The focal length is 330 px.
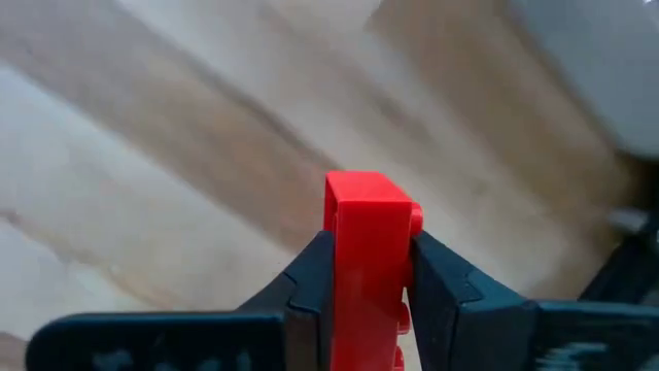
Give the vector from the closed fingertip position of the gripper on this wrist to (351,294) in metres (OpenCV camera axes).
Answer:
(-0.006, 0.011, -0.019)

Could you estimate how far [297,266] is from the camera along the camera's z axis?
78 mm

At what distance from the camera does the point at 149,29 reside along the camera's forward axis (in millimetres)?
125

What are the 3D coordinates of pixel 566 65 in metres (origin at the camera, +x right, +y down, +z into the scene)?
(0.122, -0.064, 0.174)

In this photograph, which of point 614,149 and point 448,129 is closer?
point 448,129

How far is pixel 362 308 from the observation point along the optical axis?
0.301 ft

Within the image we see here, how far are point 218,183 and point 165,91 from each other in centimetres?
4.2

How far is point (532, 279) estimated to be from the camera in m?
0.197

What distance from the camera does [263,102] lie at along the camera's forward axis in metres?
0.140

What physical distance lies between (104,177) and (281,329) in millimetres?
125

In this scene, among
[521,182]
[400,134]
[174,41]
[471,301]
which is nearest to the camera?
[471,301]

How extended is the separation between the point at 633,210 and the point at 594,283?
52 mm

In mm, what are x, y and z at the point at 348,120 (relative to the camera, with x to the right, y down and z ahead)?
(6, -30, 150)

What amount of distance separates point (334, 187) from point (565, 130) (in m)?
0.153

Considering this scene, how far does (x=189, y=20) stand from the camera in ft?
0.418

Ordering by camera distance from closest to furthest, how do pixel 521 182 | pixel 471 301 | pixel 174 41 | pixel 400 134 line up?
1. pixel 471 301
2. pixel 174 41
3. pixel 400 134
4. pixel 521 182

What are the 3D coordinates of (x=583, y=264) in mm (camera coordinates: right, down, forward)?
(154, 48, 205)

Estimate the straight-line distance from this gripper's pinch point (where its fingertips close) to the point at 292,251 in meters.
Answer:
0.057

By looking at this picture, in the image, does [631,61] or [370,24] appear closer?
[370,24]

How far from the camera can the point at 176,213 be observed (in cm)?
13.9

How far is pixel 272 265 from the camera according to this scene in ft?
0.506

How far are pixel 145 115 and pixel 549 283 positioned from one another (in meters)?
0.233

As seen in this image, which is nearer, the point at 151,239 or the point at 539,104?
the point at 151,239

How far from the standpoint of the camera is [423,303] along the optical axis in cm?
7.9

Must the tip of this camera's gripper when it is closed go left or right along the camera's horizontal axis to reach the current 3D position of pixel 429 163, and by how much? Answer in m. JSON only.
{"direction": "right", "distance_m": 0.036}

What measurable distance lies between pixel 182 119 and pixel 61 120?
42 millimetres

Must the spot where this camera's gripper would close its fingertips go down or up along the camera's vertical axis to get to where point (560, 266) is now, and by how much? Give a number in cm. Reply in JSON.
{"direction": "down", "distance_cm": 3.0}
